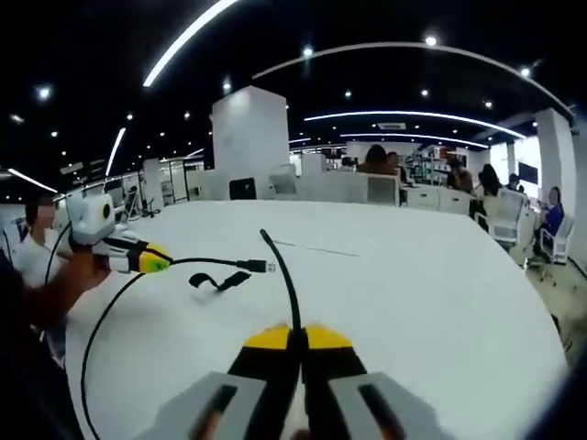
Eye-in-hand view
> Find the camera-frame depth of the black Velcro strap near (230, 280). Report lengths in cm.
33.3 cm
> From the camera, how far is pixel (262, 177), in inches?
119.2 in
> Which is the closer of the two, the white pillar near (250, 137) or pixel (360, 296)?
pixel (360, 296)
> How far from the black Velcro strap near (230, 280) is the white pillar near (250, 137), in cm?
288.1 cm
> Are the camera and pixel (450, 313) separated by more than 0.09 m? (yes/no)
yes
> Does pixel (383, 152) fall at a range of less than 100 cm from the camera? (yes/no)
no
